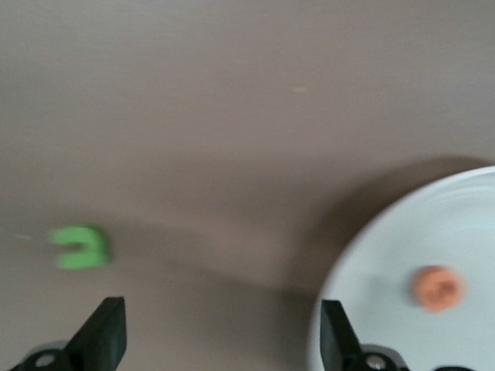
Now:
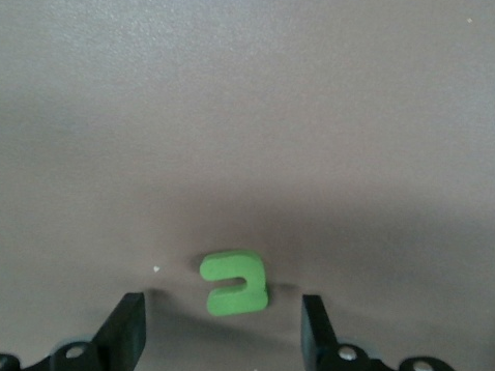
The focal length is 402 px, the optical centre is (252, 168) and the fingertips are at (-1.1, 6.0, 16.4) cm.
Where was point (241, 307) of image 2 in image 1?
[82, 264]
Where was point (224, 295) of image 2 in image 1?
[68, 255]
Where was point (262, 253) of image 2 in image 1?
[101, 225]
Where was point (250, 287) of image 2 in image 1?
[89, 250]
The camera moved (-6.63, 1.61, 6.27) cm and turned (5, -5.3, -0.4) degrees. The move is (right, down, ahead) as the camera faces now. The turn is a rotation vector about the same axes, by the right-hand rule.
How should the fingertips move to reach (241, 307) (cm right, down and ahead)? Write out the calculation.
Same point in image 1: (82, 264)
Lens distortion: small
With the camera's turn undone = (82, 264) rotated by (-5, 5.3, 0.4) degrees = (120, 297)
Shift in x = 120 − 241 = -121 px
Pixels from centre = 120 − 252 = -132 px
Depth = (focal length × move right − pixels from centre × move ahead) ÷ shift = (402 × (-6.63) − (-132) × 6.27) ÷ (-121) = (-2665.26 − (-827.64)) ÷ (-121) = -1837.62 ÷ (-121) = 15.2 cm
Right of the camera = (x − centre x) × depth ÷ focal length = (241 − 252) × 15.2 ÷ 402 = -0.4 cm
Down from the camera = (y − centre y) × depth ÷ focal length = (307 − 168) × 15.2 ÷ 402 = 5.3 cm
Offset = (right, down, depth) − fingertips = (-0.4, 5.3, 15.2) − (-1.1, 6.0, 16.4) = (0.7, -0.7, -1.2) cm
Between the fingers? yes
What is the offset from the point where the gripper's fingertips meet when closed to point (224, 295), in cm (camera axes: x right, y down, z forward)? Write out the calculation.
Same point in image 1: (68, 255)
Lens distortion: small
With the camera's turn undone = (68, 255) rotated by (-5, 5.3, 0.4) degrees = (107, 287)
Shift in x = 107 − 224 = -117 px
Pixels from centre = 107 − 252 = -145 px
Depth = (focal length × move right − pixels from centre × move ahead) ÷ shift = (402 × (-6.63) − (-145) × 6.27) ÷ (-117) = (-2665.26 − (-909.15)) ÷ (-117) = -1756.11 ÷ (-117) = 15.0 cm
Right of the camera = (x − centre x) × depth ÷ focal length = (224 − 252) × 15.0 ÷ 402 = -1.0 cm
Down from the camera = (y − centre y) × depth ÷ focal length = (295 − 168) × 15.0 ÷ 402 = 4.7 cm
Offset = (right, down, depth) − fingertips = (-1.0, 4.7, 15.0) − (-1.1, 6.0, 16.4) = (0.1, -1.3, -1.4) cm
Between the fingers? maybe
